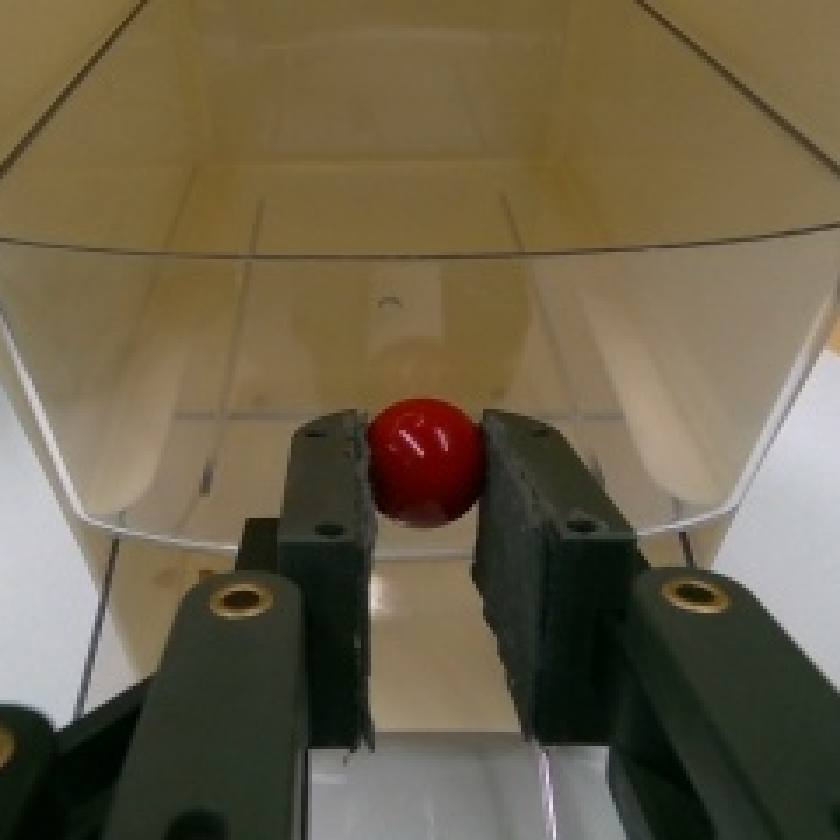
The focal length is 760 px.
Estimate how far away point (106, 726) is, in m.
0.062
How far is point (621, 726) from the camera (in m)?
0.074
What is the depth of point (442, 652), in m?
0.226
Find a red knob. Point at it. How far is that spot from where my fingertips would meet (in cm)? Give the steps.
Where the fingertips would meet: pixel (415, 463), depth ≈ 11.2 cm
Red knob: pixel (425, 463), depth ≈ 10.2 cm
Forward = object depth − fingertip depth = 10.2 − 11.2 = -1.0 cm
Right of the fingertips ≈ 0.1 cm
Down from the fingertips ≈ -0.1 cm
Total distance = √(forward² + right² + down²) = √((-1.0)² + 0.1² + (-0.1)²) = 1.0 cm
